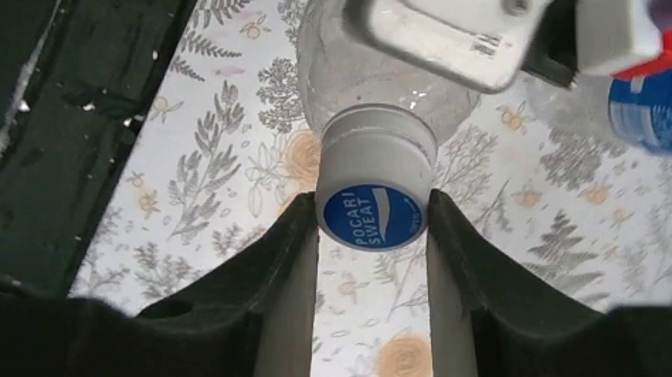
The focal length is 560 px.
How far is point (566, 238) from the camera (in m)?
0.43
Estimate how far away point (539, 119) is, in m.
0.41
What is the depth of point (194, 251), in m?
0.37
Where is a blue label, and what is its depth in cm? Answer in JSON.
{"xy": [369, 216], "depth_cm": 13.4}
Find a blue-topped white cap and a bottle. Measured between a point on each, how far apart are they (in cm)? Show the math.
Blue-topped white cap: pixel (377, 156), depth ≈ 13.4 cm
Bottle: pixel (382, 112), depth ≈ 14.5 cm
Difference in the image plane ≈ 1.1 cm
Depth difference = 14.5 − 13.4 = 1.1 cm
Straight-line distance = √(difference in the image plane² + depth difference²) = √(1.1² + 1.1²) = 1.6 cm
